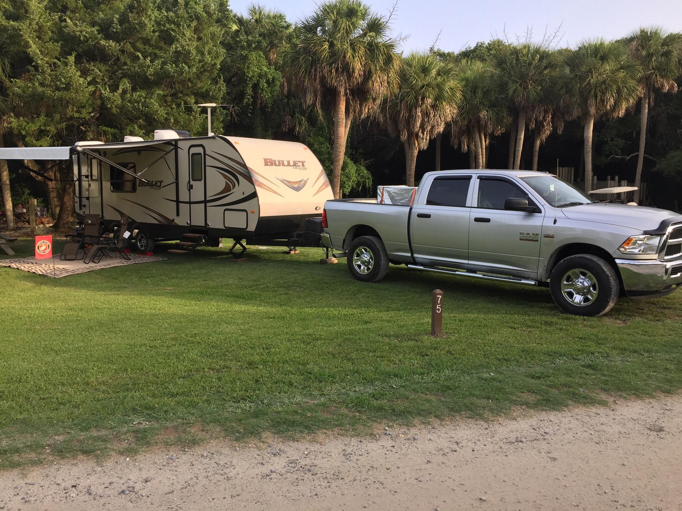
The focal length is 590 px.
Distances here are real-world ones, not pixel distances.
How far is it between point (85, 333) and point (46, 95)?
13.2 metres

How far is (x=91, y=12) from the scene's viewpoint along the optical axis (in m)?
21.2

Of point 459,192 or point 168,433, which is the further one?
point 459,192

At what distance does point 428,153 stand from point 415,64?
526 inches

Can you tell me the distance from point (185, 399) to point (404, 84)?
70.7ft

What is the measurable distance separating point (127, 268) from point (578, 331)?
379 inches

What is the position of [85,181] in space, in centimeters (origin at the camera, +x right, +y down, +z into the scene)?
(-708, -205, 1642)

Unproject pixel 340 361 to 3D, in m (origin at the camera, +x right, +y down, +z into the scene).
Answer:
(-0.01, 1.03, 5.77)

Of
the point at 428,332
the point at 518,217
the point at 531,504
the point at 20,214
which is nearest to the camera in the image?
the point at 531,504

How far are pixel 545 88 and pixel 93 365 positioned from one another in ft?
90.1

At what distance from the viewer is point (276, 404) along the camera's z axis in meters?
4.72

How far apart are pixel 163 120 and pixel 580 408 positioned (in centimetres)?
1766

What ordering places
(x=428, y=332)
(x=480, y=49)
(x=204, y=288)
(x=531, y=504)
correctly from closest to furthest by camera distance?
(x=531, y=504) → (x=428, y=332) → (x=204, y=288) → (x=480, y=49)

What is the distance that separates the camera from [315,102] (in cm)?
2169

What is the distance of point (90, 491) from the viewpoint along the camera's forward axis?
136 inches

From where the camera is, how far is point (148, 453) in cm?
393

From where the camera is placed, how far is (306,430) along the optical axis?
168 inches

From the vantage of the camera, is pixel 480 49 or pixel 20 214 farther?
pixel 480 49

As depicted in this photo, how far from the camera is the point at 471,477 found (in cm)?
367

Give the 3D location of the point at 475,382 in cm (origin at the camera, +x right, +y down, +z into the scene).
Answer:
(119, 112, 523)

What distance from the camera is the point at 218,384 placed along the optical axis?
16.8ft

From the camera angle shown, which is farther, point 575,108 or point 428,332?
point 575,108

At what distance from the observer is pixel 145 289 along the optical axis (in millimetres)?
10320
